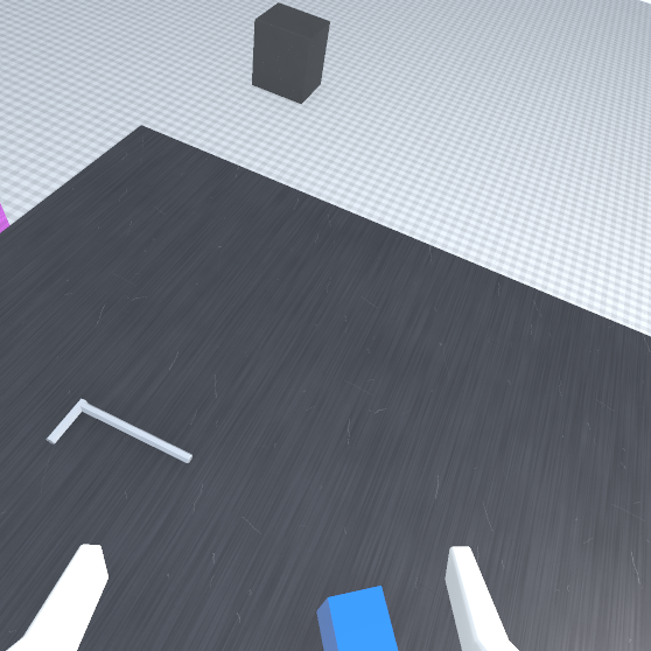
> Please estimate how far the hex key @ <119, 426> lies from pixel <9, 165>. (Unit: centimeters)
approx. 180.9 centimeters
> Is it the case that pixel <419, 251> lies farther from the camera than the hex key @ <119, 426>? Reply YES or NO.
YES
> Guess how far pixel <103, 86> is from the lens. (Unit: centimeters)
approx. 204.9 centimeters
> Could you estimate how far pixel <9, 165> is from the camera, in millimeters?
approx. 1714 millimeters
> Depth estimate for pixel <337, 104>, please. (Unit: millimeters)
approx. 2232 millimeters
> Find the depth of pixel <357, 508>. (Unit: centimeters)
approx. 25.9 centimeters
